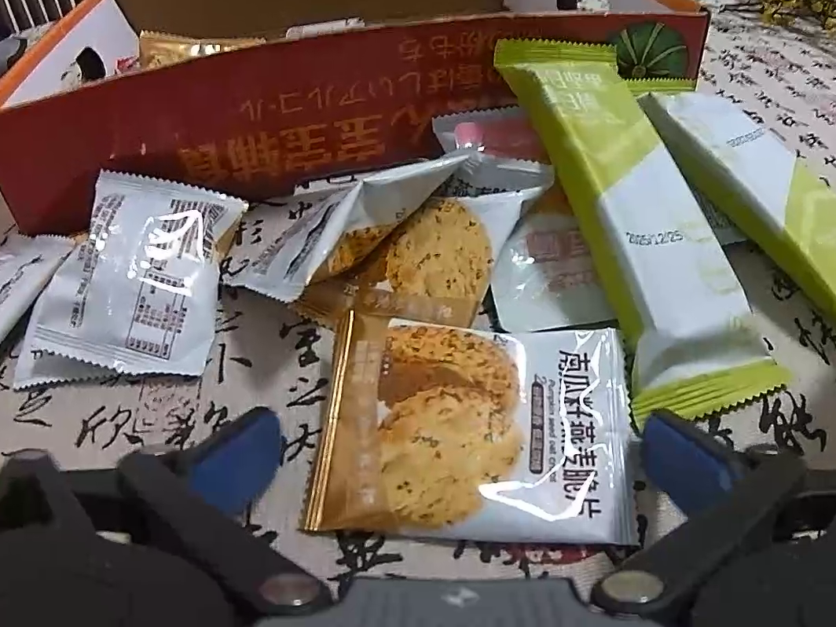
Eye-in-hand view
> With respect to the white noodle packet near (130, 305), what is the relative position of the oat crisp packet near (452, 432) along the camera's left/right, up/down and forward/back axes?
right 106 mm; down 29 mm; back 27 mm
> Taking the white noodle packet near (130, 305) as the fixed target, in which direction, right or left, must the cardboard box near (261, 120) travel within the frame?
left
> Picture-wise, is the cardboard box near (261, 120) up or down from the oat crisp packet near (452, 432)?
up
> To reach the oat crisp packet near (452, 432), which is stationary, would the cardboard box near (261, 120) move closer to the camera or farther from the camera?
closer
